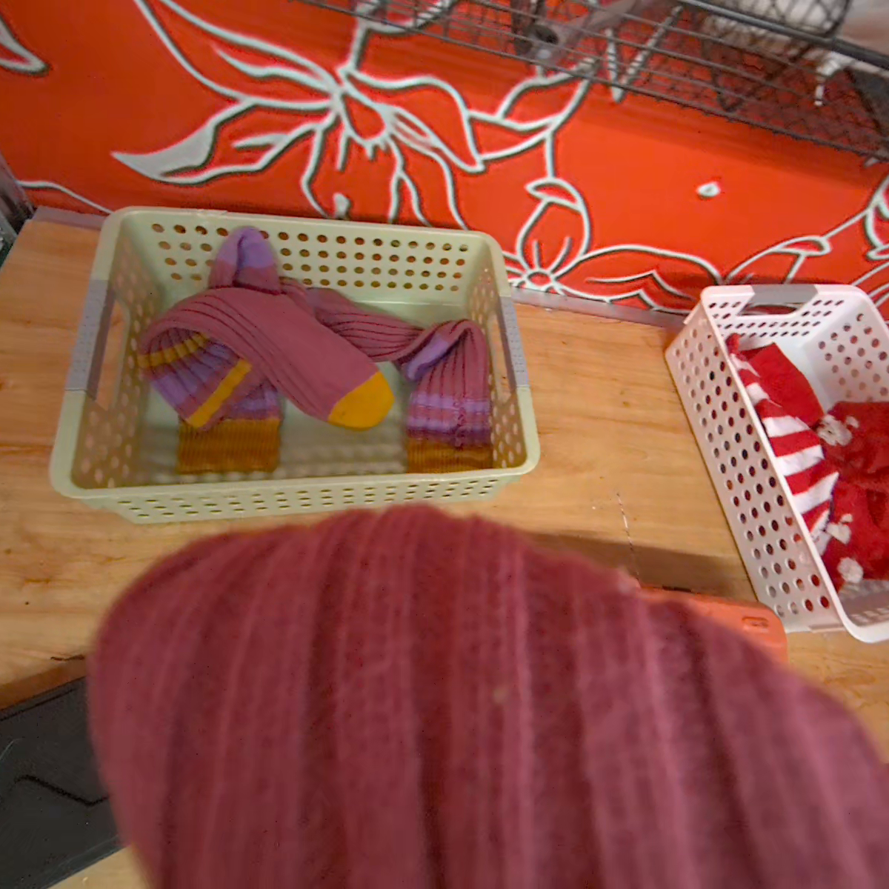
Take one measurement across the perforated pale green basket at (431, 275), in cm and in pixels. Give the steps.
True span ~ 29.7 cm
Edge pixels: (72, 360), (529, 388)
Span in the image = sqrt((529 - 72)**2 + (388 - 360)**2) = 458 px
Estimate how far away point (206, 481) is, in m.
0.37
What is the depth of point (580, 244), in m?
0.50
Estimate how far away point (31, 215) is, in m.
0.47
